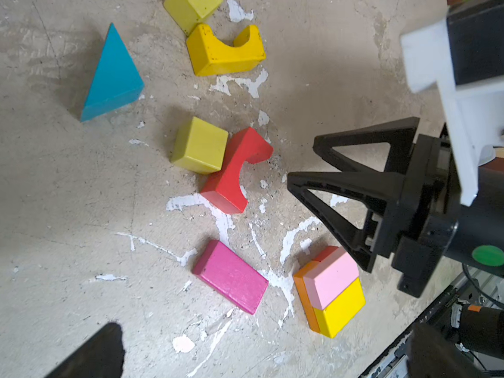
**Question:** If the photo is revealed on screen with a downward wipe, which of the plain yellow cube at <191, 2> or the magenta brick at <220, 269> shows up first?
**Answer:** the plain yellow cube

**Question:** Which answer, right or left, is the mistaken side of the gripper where the plain yellow cube at <191, 2> sits in the camera view?
**Answer:** right

